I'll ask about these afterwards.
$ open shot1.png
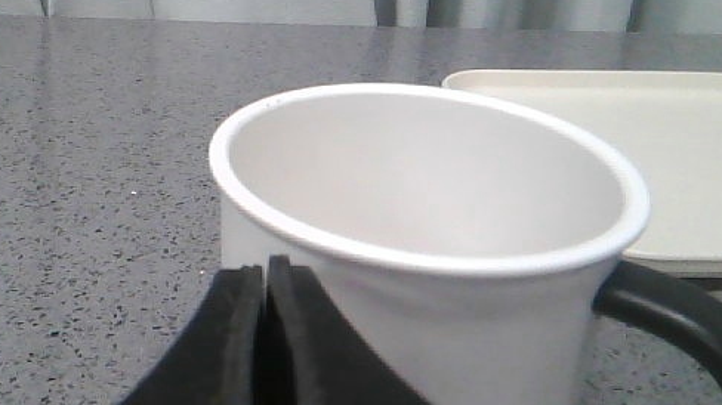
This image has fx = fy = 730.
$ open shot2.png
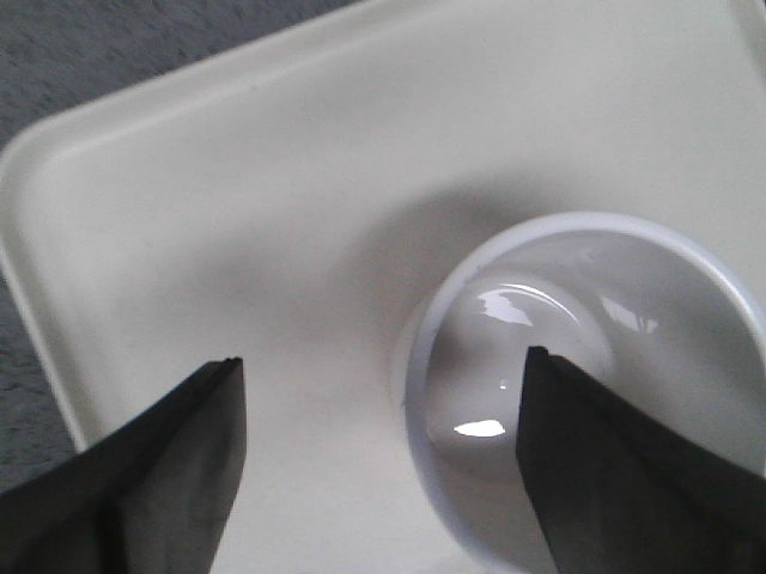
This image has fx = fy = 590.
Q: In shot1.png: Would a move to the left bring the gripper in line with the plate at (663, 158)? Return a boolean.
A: False
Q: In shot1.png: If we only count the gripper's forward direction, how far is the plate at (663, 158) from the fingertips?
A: Approx. 24.8 cm
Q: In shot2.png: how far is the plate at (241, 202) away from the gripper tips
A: Approx. 13.0 cm
